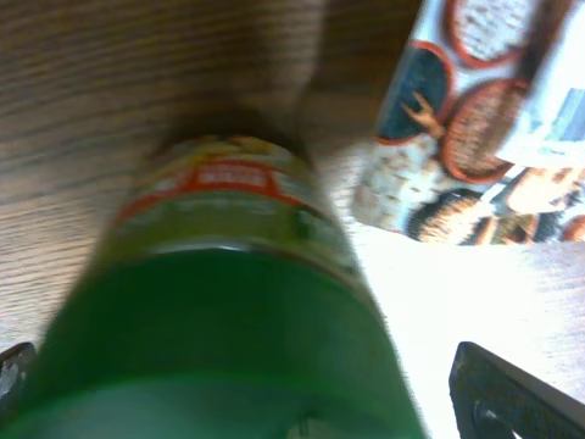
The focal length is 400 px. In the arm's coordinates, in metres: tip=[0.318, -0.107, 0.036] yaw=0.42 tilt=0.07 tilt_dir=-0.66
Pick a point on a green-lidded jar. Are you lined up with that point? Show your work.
Green-lidded jar: at (218, 340)
Spot straight below the gripper: (244, 256)
Offset right in the image ≈ -0.004 m
Offset up in the image ≈ 0.041 m (measured parallel to the ground, though from here the point appears below the landing spot)
Image right, in the arm's axes = (cos(yaw), sin(yaw)) = (cos(0.42), sin(0.42)) = (0.913, 0.408)
Image up, in the arm's axes = (-sin(yaw), cos(yaw)) = (-0.408, 0.913)
Move = offset right × image right + offset up × image up = -0.004 × (0.913, 0.408) + 0.041 × (-0.408, 0.913) = (-0.020, 0.036) m
New position = tip + move = (0.318, -0.107) + (-0.020, 0.036) = (0.298, -0.071) m
Length of the move = √((-0.020)² + 0.036²) = 0.041 m
Lined up (within 0.02 m)? 0.041 ≥ 0.02, so no
